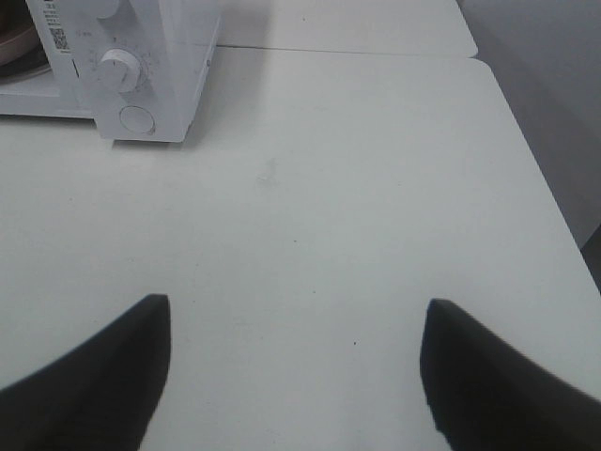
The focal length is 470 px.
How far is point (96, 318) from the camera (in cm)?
38.2
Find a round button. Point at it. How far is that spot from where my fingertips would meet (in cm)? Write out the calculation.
Where the fingertips would meet: at (301, 329), depth ≈ 12.0 cm
Round button: at (136, 119), depth ≈ 49.2 cm
Forward = object depth − fingertip depth = 49.2 − 12.0 = 37.2 cm
Right of the fingertips ≈ -17.2 cm
Down from the fingertips ≈ -12.3 cm
Total distance = √(forward² + right² + down²) = √(37.2² + (-17.2)² + (-12.3)²) = 42.8 cm
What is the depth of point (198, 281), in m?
0.410
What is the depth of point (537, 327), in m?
0.392
